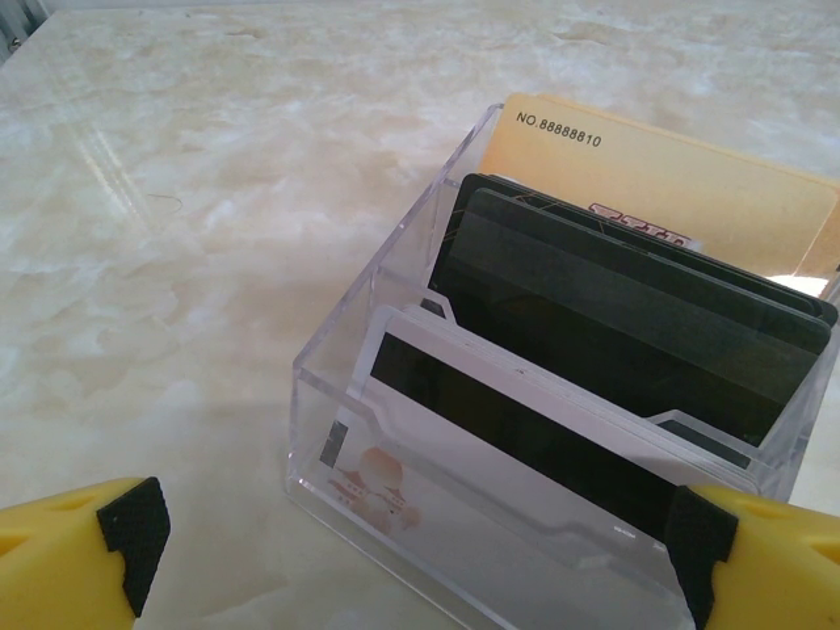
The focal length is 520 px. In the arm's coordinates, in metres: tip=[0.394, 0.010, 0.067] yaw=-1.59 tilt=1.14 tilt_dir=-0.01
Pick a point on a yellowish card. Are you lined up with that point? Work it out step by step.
Yellowish card: pixel (763, 217)
Going straight down, the gripper lands at: (415, 578)
Error right in the image: about 0.084 m
Error up in the image: about 0.066 m
Image right, in the arm's axes = (cos(yaw), sin(yaw)) = (cos(-1.59), sin(-1.59)) = (-0.019, -1.000)
Image up, in the arm's axes = (-sin(yaw), cos(yaw)) = (1.000, -0.019)
Move = error right * image right + error up * image up = 0.084 * (-0.019, -1.000) + 0.066 * (1.000, -0.019) = (0.064, -0.085) m
Goal = tip + move = (0.394, 0.010) + (0.064, -0.085) = (0.458, -0.075) m
Distance to move = sqrt(0.064^2 + (-0.085)^2) = 0.106 m
Lined up (within 0.02 m)? 0.106 >= 0.02, so no
